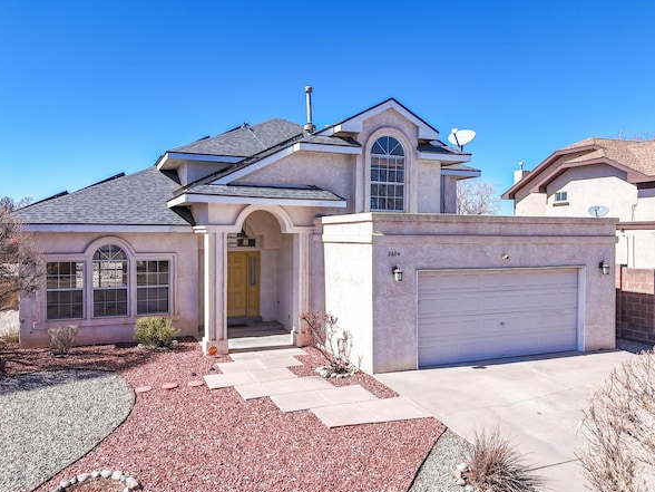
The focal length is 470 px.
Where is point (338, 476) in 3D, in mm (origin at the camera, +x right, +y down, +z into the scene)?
(146, 3170, 6480)

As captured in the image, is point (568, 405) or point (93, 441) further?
point (568, 405)

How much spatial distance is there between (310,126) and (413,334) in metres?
11.0

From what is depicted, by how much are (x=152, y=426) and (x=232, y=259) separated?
9655 millimetres

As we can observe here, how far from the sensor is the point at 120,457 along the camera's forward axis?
703 cm

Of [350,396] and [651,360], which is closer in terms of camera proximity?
[651,360]

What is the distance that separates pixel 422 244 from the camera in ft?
38.8

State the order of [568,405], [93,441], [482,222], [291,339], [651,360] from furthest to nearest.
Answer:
1. [291,339]
2. [482,222]
3. [568,405]
4. [93,441]
5. [651,360]

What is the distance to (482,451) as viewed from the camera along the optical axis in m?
6.43

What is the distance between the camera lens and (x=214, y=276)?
533 inches

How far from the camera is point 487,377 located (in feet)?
36.3

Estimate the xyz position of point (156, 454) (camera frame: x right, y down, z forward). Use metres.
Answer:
(-2.58, 3.14, 7.15)

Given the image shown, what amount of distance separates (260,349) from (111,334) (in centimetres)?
481

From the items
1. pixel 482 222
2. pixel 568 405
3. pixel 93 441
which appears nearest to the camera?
pixel 93 441

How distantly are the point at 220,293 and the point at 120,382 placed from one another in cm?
369

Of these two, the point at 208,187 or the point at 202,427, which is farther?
the point at 208,187

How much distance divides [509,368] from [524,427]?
12.2 ft

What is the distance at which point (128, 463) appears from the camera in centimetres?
686

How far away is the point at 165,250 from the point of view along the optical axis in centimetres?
1529

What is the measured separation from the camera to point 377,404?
936 cm

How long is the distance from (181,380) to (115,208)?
23.2 feet

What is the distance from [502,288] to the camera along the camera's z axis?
12823 millimetres

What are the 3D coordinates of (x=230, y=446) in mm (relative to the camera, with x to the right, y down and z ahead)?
(-1533, 3153, 7434)
